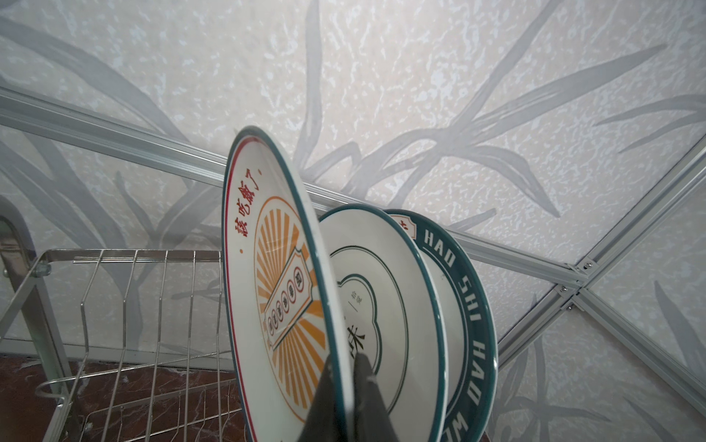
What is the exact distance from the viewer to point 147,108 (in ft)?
0.946

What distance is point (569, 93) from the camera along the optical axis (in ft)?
1.133

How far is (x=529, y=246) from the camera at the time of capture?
0.487m

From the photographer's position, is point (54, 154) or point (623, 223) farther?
point (623, 223)

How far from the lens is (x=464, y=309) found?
0.178 m

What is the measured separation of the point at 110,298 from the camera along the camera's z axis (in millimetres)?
414

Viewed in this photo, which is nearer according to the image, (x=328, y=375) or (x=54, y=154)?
(x=328, y=375)

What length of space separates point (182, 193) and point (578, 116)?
22.82 inches

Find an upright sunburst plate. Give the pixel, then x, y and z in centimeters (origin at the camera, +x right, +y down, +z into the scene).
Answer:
(274, 291), at (-4.6, 4.3, 16.7)

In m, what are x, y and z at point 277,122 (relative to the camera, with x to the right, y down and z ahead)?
(-0.084, -0.119, 0.316)

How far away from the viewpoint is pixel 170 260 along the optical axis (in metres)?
0.247

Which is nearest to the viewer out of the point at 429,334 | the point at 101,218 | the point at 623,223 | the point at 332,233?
the point at 429,334

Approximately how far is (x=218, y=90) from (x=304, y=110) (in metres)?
0.099

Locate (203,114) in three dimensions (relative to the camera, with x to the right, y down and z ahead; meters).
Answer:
(-0.169, -0.122, 0.299)

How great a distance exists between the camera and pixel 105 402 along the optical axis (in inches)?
15.33

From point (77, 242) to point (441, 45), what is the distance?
552 mm

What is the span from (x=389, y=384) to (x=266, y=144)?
0.159 m

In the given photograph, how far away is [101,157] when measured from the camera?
0.307 meters
